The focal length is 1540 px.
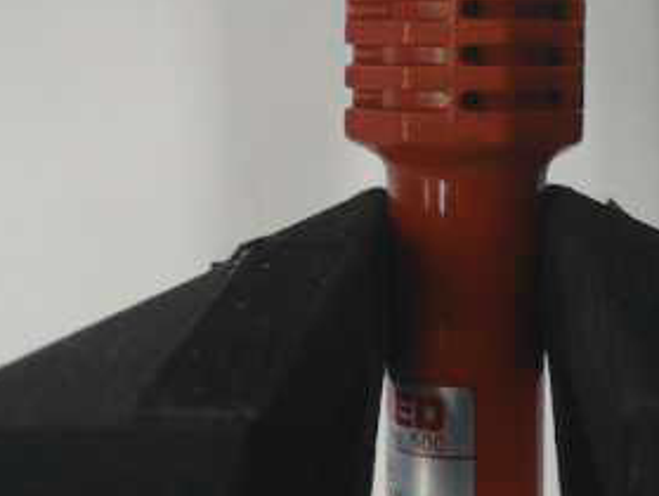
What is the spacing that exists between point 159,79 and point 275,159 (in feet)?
0.063

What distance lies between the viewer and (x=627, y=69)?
21.1 cm

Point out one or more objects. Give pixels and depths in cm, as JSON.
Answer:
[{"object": "handle", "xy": [466, 48], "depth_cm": 14.7}]

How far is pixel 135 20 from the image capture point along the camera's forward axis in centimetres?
21.0

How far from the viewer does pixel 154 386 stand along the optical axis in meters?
0.093

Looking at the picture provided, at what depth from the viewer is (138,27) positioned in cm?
21.0

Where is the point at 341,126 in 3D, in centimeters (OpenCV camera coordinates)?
(0.2, -1.7, 21.4)

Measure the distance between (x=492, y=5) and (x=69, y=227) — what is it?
3.57 inches

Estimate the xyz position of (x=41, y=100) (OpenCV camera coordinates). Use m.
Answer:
(-0.039, -0.020, 0.213)

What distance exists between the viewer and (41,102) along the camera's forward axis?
214 mm

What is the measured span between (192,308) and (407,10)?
0.170 feet

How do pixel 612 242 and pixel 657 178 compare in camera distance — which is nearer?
pixel 612 242

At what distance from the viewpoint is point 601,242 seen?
12.7cm

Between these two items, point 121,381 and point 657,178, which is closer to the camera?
point 121,381

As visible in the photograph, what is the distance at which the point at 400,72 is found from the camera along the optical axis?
0.150 metres

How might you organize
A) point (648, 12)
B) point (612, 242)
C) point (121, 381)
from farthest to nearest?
point (648, 12), point (612, 242), point (121, 381)

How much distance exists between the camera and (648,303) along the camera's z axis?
0.352ft
